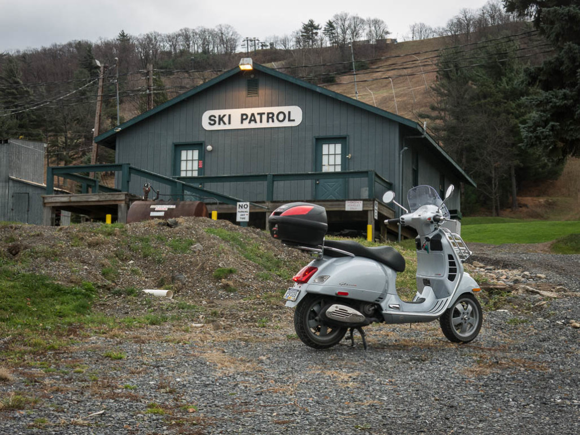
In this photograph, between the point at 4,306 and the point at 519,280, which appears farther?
the point at 519,280

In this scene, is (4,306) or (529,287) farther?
(529,287)

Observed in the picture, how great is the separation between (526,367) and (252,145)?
1429 centimetres

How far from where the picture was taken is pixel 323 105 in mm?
18578

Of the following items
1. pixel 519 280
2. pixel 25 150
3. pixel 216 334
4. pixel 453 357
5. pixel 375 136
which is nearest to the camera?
pixel 453 357

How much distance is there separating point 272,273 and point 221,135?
373 inches

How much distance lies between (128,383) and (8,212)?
22202mm

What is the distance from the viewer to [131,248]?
10773mm

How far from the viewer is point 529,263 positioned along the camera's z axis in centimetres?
1481

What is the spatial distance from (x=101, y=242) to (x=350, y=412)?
751 cm

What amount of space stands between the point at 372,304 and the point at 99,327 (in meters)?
3.05

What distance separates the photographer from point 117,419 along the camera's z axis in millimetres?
3688

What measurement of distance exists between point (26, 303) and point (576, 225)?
1121 inches

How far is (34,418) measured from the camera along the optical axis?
3609 millimetres

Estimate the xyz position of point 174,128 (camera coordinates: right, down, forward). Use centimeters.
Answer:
(-342, -263, 1959)

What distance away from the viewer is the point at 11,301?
7.98 meters

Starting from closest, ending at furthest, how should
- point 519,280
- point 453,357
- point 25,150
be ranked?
1. point 453,357
2. point 519,280
3. point 25,150

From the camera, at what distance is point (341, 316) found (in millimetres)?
5934

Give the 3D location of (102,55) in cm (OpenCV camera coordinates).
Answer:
(-2097, -1818, 7406)

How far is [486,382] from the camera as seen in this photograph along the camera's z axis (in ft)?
16.1

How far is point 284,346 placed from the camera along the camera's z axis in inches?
249

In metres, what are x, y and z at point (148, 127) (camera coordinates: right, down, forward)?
(-4.25, -2.70, 19.80)

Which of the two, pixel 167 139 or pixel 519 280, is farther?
pixel 167 139
